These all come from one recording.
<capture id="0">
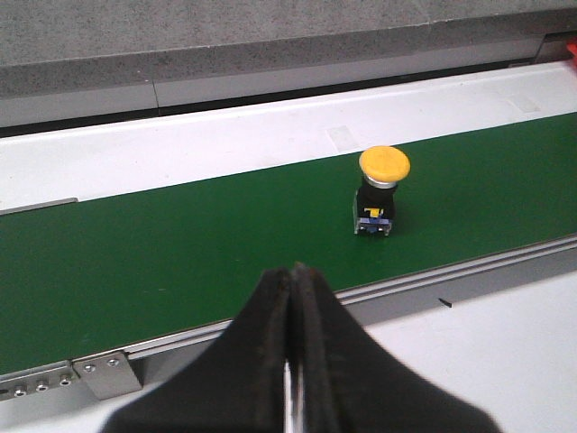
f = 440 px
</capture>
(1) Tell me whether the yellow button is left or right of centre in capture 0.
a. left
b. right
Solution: b
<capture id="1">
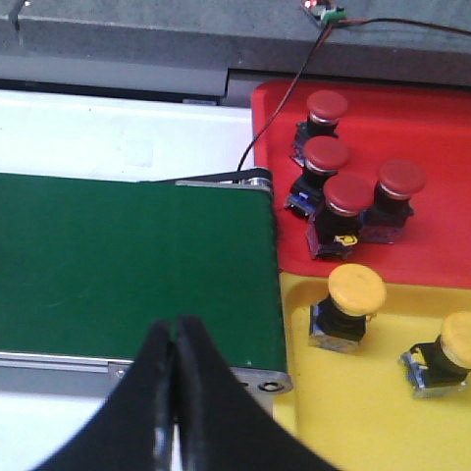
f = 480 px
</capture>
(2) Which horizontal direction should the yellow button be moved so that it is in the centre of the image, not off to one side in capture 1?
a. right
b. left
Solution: b
